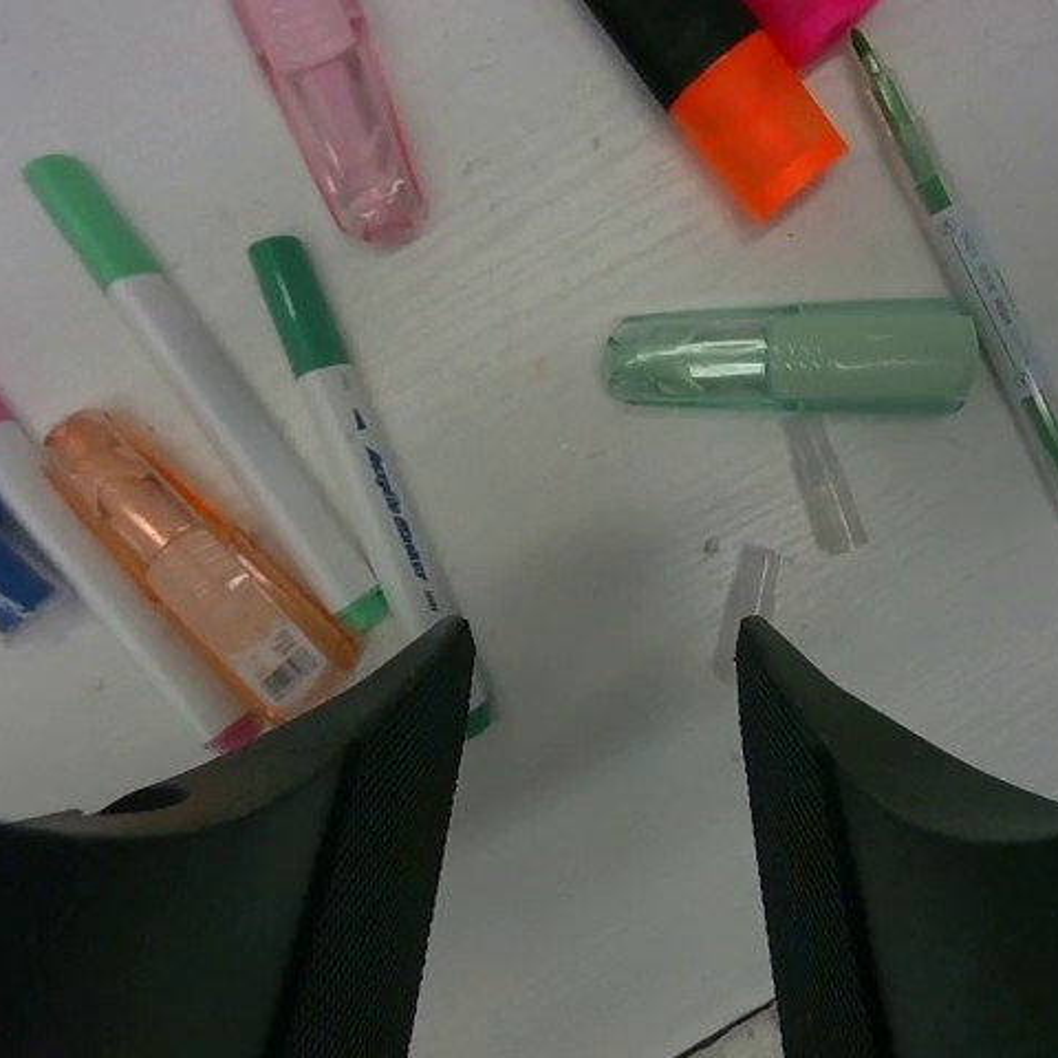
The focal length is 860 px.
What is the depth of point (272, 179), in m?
0.193
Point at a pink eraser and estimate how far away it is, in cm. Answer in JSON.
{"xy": [812, 38], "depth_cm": 18.5}
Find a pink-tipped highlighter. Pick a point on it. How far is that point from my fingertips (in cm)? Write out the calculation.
Where the fingertips would meet: pixel (594, 678), depth: about 14.8 cm
Pink-tipped highlighter: pixel (311, 45), depth: about 18.0 cm
Forward = object depth - fingertip depth = 18.0 - 14.8 = 3.2 cm
Right of the fingertips: about -6.2 cm
Down from the fingertips: about -12.8 cm
Total distance = sqrt(forward^2 + right^2 + down^2) = sqrt(3.2^2 + (-6.2)^2 + (-12.8)^2) = 14.6 cm
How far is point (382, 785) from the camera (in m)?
0.092
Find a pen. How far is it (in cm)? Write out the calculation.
Pixel: (342, 408)
Edge pixels: (323, 444), (380, 421)
Size in pixels = sqrt((380 - 323)^2 + (444 - 421)^2) = 61 px
Real size: about 1.4 cm
Distance = focal length * real size / size in pixels = 860 * 1.4 / 61 = 19.7 cm
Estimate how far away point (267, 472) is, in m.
0.194
